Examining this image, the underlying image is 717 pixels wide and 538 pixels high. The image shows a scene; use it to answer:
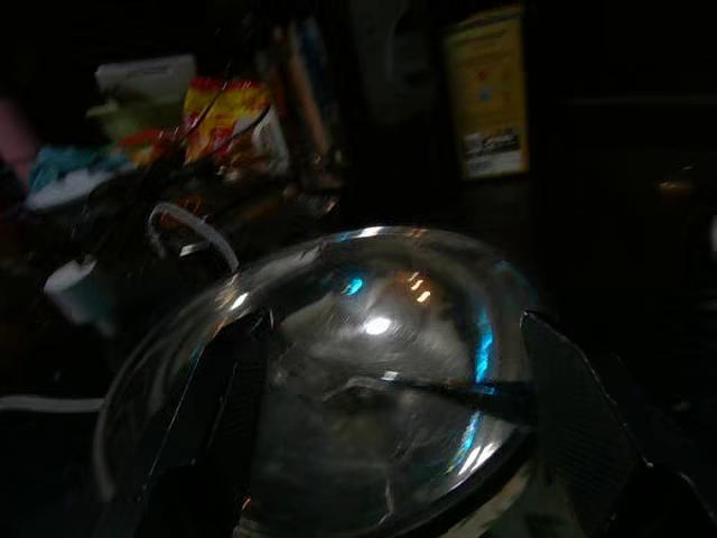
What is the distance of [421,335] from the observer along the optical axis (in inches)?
7.14

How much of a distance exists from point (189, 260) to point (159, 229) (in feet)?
0.172

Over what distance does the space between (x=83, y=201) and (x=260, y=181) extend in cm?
39.2

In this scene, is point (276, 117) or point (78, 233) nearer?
point (276, 117)

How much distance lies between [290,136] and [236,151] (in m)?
0.263

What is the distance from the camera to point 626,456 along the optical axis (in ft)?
0.218

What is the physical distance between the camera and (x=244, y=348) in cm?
8.6

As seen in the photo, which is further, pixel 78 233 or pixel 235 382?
pixel 78 233

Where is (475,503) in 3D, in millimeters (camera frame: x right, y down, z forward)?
(28, 59, 109)

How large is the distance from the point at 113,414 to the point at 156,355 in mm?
31

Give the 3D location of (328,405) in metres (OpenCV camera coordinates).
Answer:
(-0.011, 0.053, 0.165)

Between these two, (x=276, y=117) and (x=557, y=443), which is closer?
(x=557, y=443)

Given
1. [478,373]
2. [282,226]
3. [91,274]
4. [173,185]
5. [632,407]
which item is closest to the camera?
[632,407]

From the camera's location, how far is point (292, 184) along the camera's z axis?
18.30 inches

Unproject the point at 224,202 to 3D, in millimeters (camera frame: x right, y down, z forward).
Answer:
(-147, -62, 495)

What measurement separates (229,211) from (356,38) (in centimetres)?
20.9

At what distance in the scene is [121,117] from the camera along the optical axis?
883 millimetres

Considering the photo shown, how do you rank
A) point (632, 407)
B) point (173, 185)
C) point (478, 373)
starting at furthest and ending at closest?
point (173, 185) > point (478, 373) > point (632, 407)

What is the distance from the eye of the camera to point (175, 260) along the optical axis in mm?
392

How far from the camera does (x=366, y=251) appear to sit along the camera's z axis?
0.227 metres

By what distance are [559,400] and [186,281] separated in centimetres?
32.1

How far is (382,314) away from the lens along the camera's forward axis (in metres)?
0.198

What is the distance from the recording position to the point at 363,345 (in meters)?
0.188
